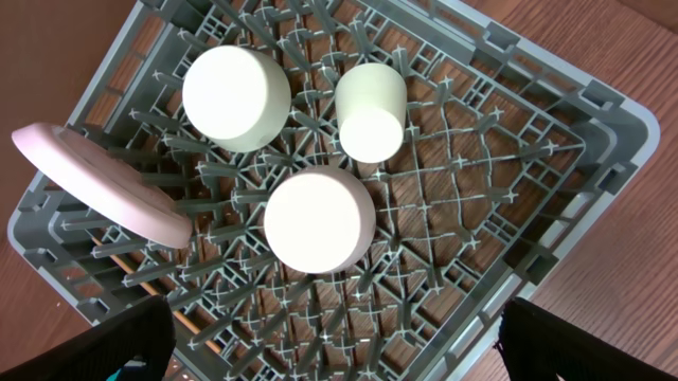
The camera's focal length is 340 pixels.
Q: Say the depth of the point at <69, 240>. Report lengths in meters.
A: 0.453 meters
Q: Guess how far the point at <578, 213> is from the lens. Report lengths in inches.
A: 11.3 inches
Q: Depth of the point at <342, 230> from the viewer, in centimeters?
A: 33.1 centimeters
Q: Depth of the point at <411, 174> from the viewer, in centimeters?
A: 39.2 centimeters
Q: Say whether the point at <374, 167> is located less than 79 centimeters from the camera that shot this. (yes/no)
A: yes
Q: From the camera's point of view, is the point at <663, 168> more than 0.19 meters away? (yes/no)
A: yes
